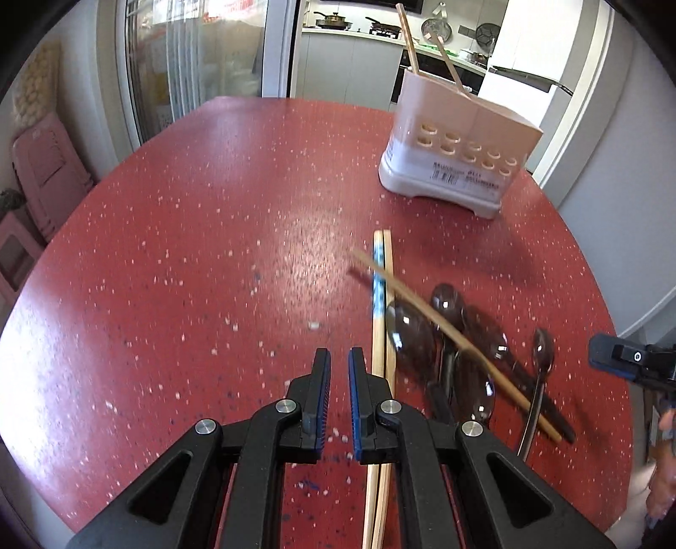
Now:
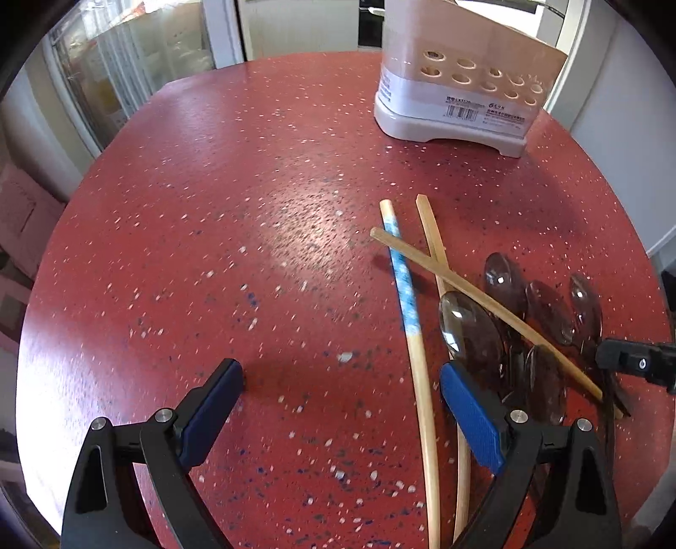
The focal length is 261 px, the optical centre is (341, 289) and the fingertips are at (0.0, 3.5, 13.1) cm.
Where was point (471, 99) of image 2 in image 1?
[453, 166]
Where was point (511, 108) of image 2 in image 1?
[487, 176]
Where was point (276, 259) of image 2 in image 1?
[281, 254]
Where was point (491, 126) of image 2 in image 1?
[468, 190]
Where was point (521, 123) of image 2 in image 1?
[495, 189]
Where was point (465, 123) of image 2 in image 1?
[446, 185]
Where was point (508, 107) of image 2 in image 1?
[484, 175]
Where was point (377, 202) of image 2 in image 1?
[363, 232]
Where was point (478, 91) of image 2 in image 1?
[460, 160]
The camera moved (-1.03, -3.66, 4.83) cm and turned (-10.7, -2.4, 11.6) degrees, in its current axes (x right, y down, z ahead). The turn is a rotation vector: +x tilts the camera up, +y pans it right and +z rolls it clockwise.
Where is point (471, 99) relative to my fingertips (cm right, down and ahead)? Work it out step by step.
Match in image 1: (453, 166)
Lens distortion: too large to triangulate
Depth by eye ≈ 14.5 cm
Right of the camera ≈ 10.2 cm
Down from the camera ≈ -14.9 cm
Offset = (right, down, depth) - fingertips = (10.2, -14.9, 14.5) - (0.0, 3.5, 13.1) = (10.2, -18.4, 1.4) cm
Between the fingers? no
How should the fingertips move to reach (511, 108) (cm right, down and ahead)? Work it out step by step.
Match in image 1: (487, 176)
Lens distortion: too large to triangulate
Depth by eye ≈ 14.4 cm
Right of the camera ≈ 14.4 cm
Down from the camera ≈ -15.3 cm
Offset = (right, down, depth) - fingertips = (14.4, -15.3, 14.4) - (0.0, 3.5, 13.1) = (14.4, -18.8, 1.3) cm
Between the fingers? no
